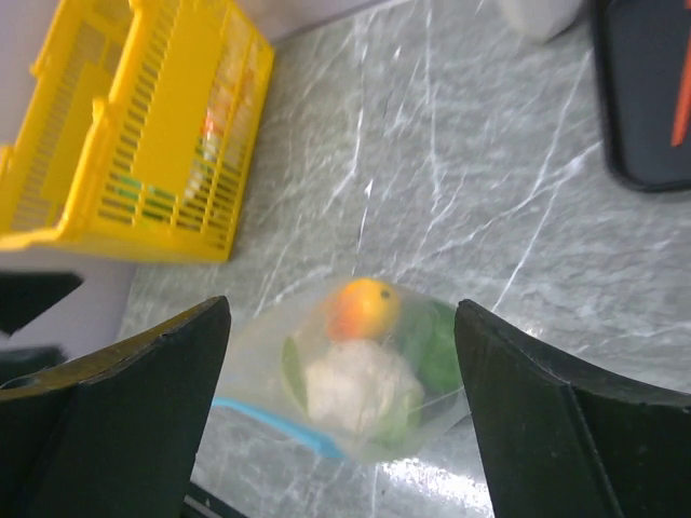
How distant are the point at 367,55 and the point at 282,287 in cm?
35.0

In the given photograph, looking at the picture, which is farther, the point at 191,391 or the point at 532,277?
the point at 532,277

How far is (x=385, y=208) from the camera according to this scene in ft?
1.676

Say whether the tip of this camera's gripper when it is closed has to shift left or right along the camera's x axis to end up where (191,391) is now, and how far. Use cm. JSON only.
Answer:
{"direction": "left", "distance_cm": 4.0}

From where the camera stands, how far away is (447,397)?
365 millimetres

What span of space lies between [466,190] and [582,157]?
0.113 meters

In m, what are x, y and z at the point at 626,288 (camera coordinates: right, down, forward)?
(0.227, 0.026, 0.349)

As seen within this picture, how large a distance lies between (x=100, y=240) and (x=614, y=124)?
0.567 metres

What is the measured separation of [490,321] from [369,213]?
411mm

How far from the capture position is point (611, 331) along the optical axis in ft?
1.137

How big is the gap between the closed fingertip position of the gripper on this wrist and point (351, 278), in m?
0.362

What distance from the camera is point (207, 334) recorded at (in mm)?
131

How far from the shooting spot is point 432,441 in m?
0.403

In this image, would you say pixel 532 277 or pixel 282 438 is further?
pixel 282 438

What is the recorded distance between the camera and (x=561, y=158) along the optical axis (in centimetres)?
40.8

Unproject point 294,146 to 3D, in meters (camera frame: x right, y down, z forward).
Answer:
(-0.089, -0.167, 0.639)

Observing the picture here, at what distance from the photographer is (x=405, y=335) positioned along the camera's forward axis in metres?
0.374

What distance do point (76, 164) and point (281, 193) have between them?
0.374 m

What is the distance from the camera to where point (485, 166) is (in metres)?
0.452

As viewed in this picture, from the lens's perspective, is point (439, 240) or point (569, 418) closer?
point (569, 418)

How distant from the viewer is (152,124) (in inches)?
20.56

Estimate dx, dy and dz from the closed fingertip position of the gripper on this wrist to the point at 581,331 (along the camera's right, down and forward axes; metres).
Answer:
(0.199, 0.045, 0.210)

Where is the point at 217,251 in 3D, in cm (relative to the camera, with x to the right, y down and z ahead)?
(-20.0, -0.7, 62.5)

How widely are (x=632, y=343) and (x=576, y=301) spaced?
0.172 ft

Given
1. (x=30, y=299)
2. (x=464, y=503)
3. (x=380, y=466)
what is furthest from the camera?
(x=380, y=466)

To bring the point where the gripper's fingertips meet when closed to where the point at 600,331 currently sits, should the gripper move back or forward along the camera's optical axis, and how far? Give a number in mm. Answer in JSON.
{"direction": "forward", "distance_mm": 201}

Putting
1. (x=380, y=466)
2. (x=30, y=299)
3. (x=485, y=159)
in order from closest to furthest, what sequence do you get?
1. (x=30, y=299)
2. (x=380, y=466)
3. (x=485, y=159)
